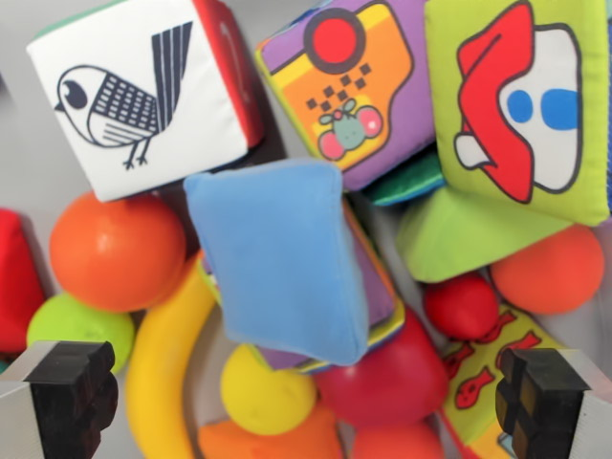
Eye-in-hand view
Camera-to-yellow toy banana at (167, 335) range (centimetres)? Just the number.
30.2
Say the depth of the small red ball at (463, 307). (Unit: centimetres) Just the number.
29.2
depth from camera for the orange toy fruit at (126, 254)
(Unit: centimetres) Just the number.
25.5
